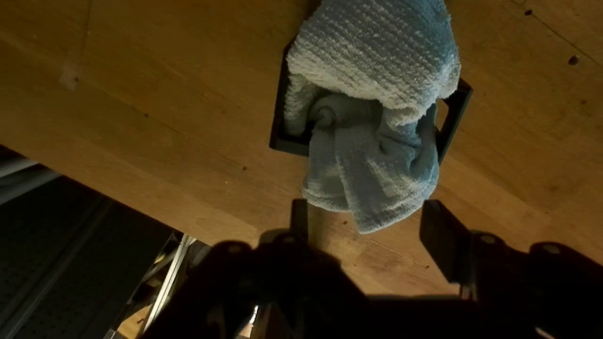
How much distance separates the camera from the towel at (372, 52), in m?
about 0.211 metres
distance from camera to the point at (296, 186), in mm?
about 452 millimetres
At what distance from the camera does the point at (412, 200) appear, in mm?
about 245 millimetres
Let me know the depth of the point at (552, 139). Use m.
about 0.381 metres
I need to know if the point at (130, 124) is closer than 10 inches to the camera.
no
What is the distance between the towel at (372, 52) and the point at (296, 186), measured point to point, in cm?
about 26.3 centimetres
